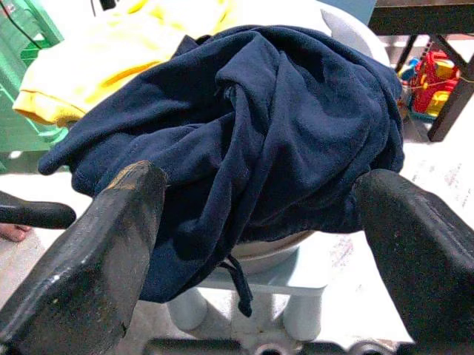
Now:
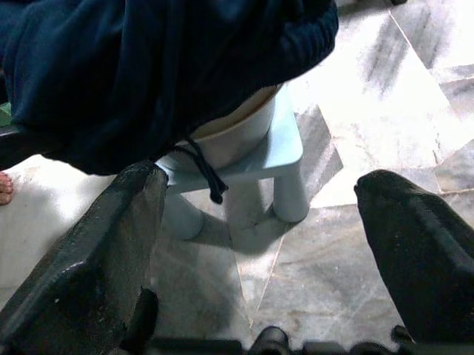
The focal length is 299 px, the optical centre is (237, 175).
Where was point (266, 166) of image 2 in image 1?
[288, 284]
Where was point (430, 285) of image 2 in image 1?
on the gripper
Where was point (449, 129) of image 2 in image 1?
out of view
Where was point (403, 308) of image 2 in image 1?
on the gripper
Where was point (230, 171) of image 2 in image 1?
[252, 280]
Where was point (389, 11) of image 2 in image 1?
[425, 146]
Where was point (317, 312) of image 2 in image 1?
out of view
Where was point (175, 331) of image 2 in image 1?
out of view
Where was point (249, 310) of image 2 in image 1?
out of view
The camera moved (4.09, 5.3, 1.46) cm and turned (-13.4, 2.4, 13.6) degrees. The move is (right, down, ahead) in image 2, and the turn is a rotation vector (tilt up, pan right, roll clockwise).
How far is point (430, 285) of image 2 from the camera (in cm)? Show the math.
In image 1: it moves with the camera, so can't triangulate
Estimated depth ≈ 6.7 cm
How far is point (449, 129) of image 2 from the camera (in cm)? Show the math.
In image 1: out of view, so can't triangulate
Estimated depth ≈ 73.9 cm
